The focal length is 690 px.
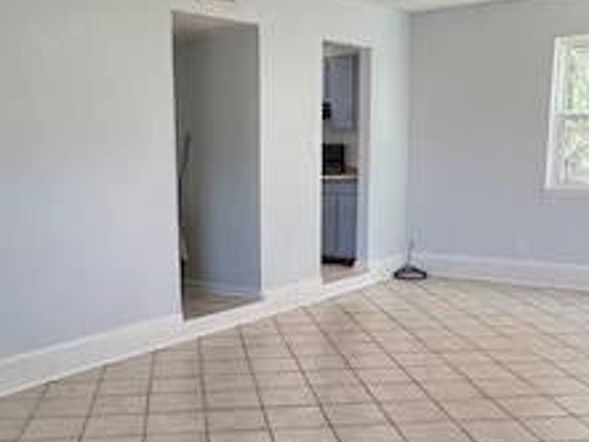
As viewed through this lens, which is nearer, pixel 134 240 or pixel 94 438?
pixel 94 438

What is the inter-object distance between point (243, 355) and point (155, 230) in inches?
37.7

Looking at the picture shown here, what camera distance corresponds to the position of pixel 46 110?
12.1 feet

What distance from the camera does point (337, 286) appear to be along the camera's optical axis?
589 centimetres

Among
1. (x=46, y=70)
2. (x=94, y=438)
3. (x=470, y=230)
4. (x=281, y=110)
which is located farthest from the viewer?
(x=470, y=230)

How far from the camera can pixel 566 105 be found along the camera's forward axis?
5.81 m

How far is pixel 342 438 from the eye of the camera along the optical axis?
9.75ft

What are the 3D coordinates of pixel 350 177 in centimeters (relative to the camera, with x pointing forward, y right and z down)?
(656, 53, -40)

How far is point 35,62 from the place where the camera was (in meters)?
3.63

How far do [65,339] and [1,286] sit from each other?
497 mm

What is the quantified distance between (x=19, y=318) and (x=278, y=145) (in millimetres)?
2328

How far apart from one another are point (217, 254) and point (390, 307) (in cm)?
145

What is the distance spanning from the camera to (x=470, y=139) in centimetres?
627

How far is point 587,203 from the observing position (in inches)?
225

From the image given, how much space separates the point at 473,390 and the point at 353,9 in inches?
139

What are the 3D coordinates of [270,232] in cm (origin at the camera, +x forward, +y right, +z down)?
(522, -18, 10)

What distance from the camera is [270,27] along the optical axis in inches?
198

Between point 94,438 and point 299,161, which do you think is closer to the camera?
point 94,438

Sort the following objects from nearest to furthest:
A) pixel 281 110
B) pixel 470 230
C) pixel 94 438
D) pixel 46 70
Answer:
pixel 94 438 < pixel 46 70 < pixel 281 110 < pixel 470 230

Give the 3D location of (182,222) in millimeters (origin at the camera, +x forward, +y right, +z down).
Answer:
(5739, -934, 24)

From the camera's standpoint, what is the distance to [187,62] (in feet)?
18.0

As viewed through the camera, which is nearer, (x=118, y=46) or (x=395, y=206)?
(x=118, y=46)

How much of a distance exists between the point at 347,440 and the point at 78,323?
1.80 meters
